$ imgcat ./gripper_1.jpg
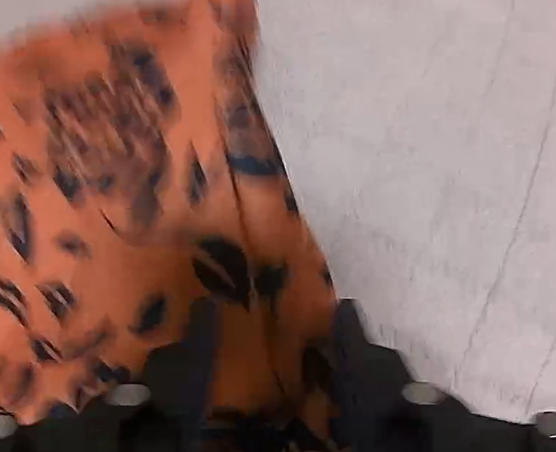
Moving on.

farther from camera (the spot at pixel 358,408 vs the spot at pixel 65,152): the spot at pixel 65,152
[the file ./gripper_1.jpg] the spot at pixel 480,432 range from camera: 68 millimeters
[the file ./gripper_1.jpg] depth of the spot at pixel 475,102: 181 millimeters
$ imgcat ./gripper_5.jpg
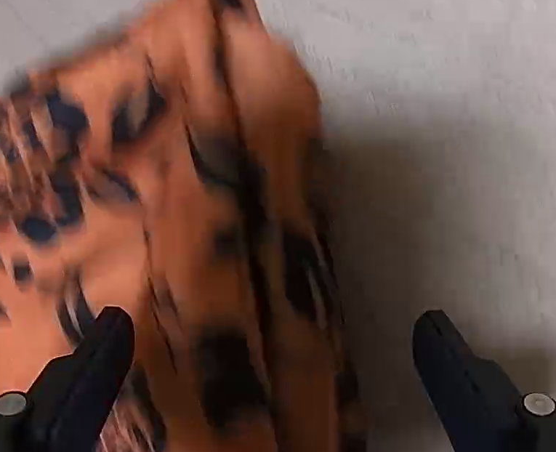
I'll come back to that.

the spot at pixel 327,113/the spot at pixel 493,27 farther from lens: the spot at pixel 327,113
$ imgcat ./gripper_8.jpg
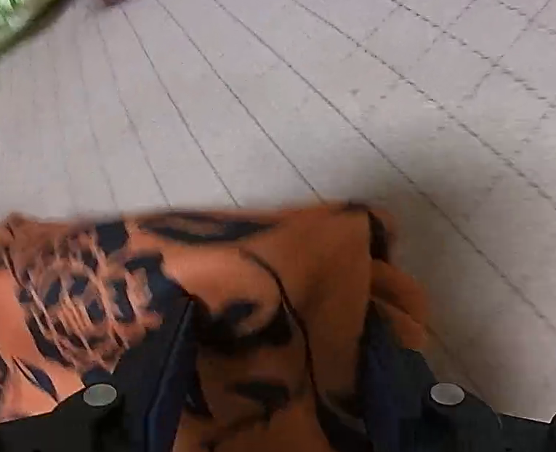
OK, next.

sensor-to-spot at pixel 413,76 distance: 192 millimeters
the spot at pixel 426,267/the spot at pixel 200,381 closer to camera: the spot at pixel 200,381
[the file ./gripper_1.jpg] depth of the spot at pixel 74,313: 131 millimeters
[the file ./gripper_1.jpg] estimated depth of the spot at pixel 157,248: 131 millimeters
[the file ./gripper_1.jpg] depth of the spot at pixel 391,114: 189 millimeters
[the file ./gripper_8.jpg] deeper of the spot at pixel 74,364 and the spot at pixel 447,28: the spot at pixel 447,28
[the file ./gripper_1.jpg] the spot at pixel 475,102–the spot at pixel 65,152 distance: 170 millimeters
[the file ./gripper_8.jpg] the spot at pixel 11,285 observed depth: 152 millimeters
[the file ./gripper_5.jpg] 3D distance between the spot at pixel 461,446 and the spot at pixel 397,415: 47 millimeters
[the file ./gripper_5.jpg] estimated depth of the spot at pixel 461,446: 80 millimeters
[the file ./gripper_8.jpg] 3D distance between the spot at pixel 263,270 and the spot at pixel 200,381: 35 millimeters
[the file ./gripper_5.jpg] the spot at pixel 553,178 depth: 113 millimeters
